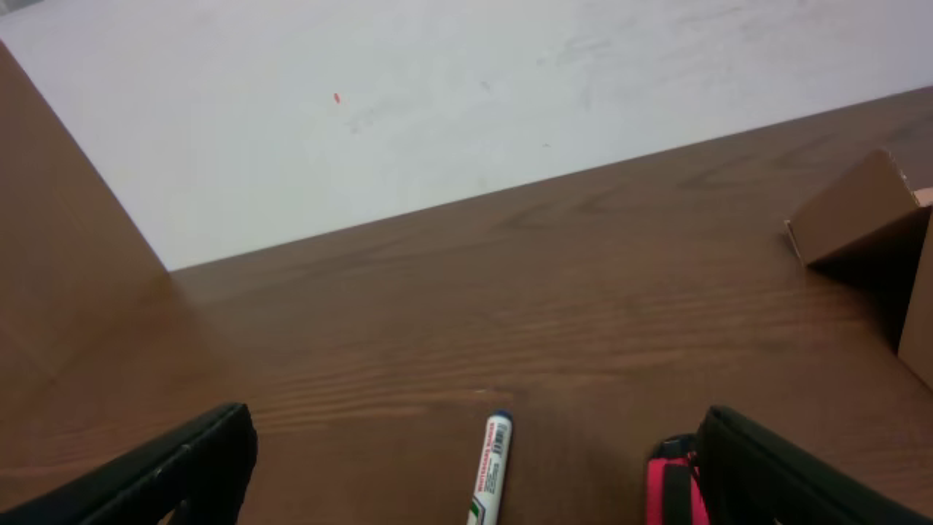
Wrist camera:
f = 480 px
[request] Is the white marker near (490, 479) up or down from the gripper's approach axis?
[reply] down
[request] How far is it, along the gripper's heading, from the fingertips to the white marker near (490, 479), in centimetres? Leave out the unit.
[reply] 11.0
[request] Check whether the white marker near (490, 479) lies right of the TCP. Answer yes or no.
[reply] yes
